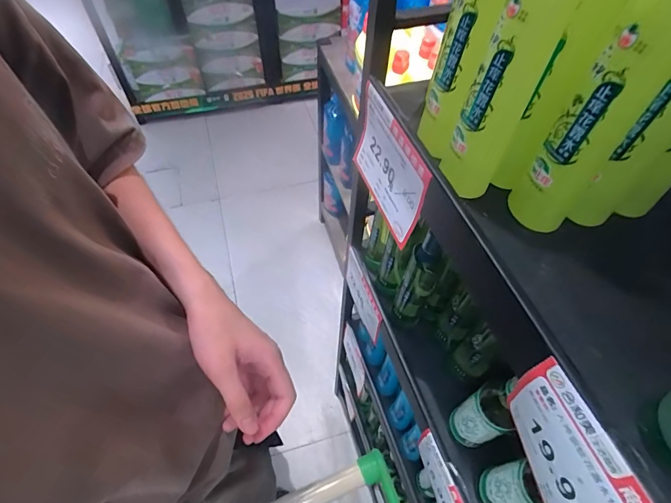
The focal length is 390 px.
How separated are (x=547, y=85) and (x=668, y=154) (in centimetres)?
10.0

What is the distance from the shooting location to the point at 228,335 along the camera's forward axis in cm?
33.4

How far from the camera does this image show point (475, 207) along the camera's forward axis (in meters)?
0.320

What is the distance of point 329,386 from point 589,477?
1.206 metres

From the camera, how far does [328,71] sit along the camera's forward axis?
1.077m

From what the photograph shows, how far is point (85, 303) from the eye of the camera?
254 mm

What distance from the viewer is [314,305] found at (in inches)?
63.76

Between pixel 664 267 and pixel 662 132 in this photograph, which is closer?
pixel 662 132

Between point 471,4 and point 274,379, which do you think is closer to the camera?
point 471,4

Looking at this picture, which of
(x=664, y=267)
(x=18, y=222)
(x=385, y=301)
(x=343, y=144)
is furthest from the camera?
(x=343, y=144)

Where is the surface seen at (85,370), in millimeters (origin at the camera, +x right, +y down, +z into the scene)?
(-158, 75, 245)

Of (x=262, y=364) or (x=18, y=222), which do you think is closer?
(x=18, y=222)

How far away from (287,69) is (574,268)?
6.808ft

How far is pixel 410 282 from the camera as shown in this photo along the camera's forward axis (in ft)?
1.593

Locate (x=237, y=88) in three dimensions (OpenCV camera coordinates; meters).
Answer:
(-0.521, -0.863, 2.057)

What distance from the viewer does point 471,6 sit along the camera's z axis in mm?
265

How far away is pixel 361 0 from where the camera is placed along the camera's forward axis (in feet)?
2.987

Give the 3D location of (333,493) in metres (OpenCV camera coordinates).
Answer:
(-0.002, 0.281, 0.449)

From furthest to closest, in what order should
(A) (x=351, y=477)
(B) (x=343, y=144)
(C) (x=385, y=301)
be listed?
1. (B) (x=343, y=144)
2. (C) (x=385, y=301)
3. (A) (x=351, y=477)

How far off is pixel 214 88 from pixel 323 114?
95.0 cm

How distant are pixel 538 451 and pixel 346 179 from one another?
1.075 meters

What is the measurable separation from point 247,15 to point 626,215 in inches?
77.47

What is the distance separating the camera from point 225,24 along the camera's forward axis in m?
1.847
